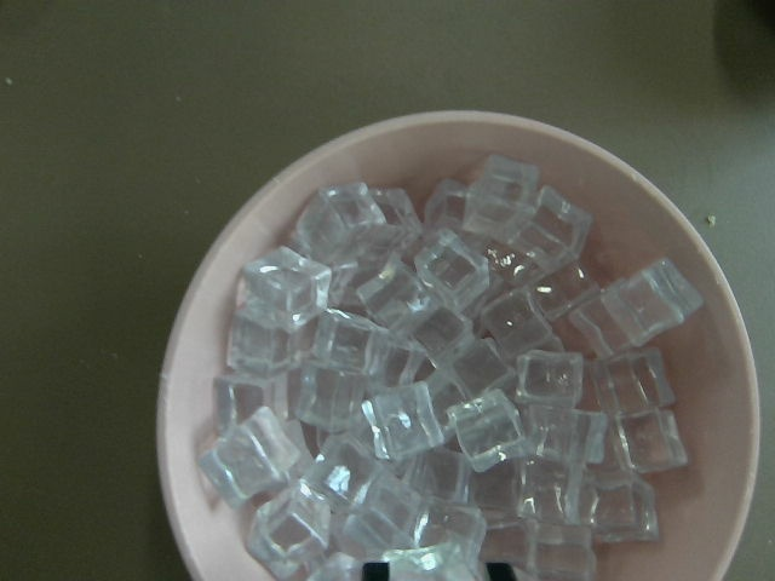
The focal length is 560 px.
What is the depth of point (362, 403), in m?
0.244
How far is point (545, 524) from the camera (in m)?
0.243
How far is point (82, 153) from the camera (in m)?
0.290
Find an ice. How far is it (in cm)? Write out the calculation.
Pixel: (305, 513)
Endpoints: (255, 556), (327, 505)
Apparent size = sqrt((327 - 255)^2 + (556 - 505)^2) = 88 px
Actual size: about 3.3 cm
Distance from the camera = focal length * actual size / apparent size = 560 * 3.3 / 88 = 21.0 cm
